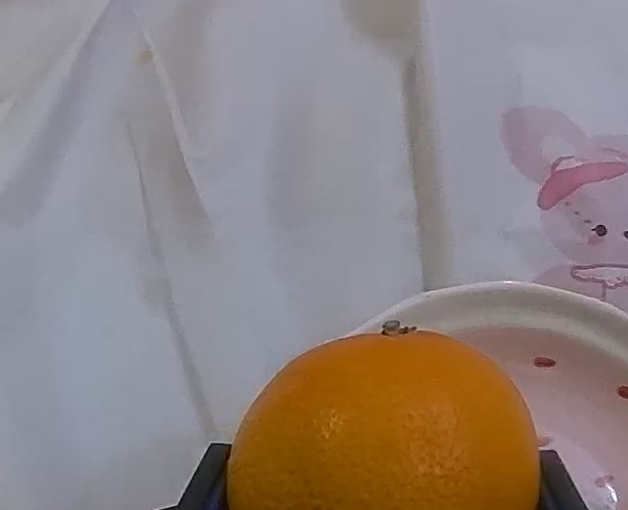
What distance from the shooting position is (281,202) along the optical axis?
23.6cm

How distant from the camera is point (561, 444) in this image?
0.202 meters

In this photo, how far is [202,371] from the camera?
198 mm

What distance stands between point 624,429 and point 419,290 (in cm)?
9.9

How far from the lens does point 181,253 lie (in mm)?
220

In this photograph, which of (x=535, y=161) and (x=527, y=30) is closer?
(x=535, y=161)

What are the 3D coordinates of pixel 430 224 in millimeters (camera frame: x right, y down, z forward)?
(47, -13, 235)

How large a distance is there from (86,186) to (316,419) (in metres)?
0.175

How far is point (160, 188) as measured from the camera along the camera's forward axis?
0.232m

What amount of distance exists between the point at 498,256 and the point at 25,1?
263 millimetres

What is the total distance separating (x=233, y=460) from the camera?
10.0 cm

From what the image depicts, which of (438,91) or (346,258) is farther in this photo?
(438,91)

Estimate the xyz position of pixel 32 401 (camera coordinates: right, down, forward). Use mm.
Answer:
(-94, 46, 175)

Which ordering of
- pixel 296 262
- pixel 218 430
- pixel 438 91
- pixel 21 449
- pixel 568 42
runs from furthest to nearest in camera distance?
pixel 568 42 → pixel 438 91 → pixel 296 262 → pixel 218 430 → pixel 21 449

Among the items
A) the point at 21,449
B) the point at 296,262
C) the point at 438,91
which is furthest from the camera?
the point at 438,91

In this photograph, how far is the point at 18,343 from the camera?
183mm

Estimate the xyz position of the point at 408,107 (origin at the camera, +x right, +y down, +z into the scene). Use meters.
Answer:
(0.041, -0.067, 0.259)

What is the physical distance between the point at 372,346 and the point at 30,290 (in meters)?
0.146

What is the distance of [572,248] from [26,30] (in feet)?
0.913

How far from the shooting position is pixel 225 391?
0.641 feet

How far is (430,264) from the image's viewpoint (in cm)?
22.8

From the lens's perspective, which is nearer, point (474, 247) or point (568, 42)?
point (474, 247)

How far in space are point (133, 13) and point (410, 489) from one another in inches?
10.97
